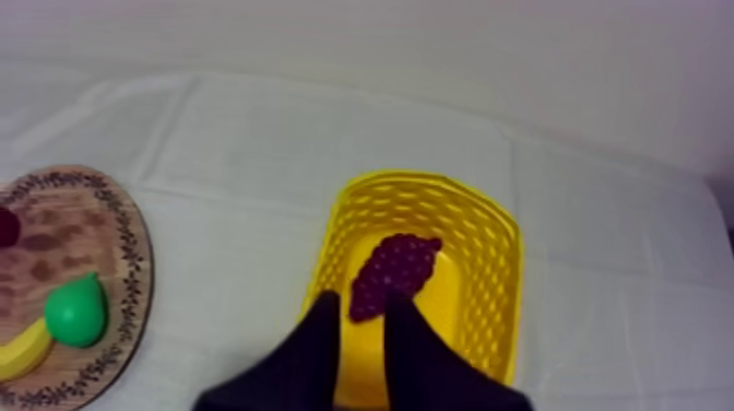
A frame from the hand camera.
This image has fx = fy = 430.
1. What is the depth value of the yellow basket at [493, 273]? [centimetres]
39.8
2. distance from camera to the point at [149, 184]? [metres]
0.449
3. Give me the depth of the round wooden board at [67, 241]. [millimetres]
392
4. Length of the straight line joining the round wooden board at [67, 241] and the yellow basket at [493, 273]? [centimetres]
46.9
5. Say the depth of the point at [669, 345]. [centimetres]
44.0
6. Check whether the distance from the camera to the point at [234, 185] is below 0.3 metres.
no
